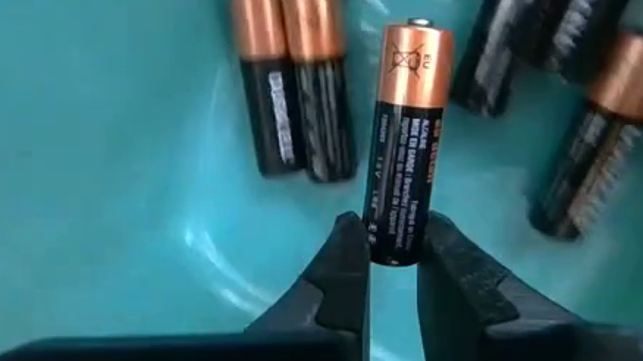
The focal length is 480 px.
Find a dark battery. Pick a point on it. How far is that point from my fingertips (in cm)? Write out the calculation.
Where the fingertips would meet: pixel (392, 234), depth: about 10.9 cm
Dark battery: pixel (313, 2), depth: about 11.4 cm
Ahead = object depth - fingertip depth = 11.4 - 10.9 = 0.5 cm
Right of the fingertips: about -1.9 cm
Down from the fingertips: about -5.5 cm
Distance = sqrt(ahead^2 + right^2 + down^2) = sqrt(0.5^2 + (-1.9)^2 + (-5.5)^2) = 5.8 cm
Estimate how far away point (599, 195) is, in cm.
10.8
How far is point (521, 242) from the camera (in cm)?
12.8
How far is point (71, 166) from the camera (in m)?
0.107
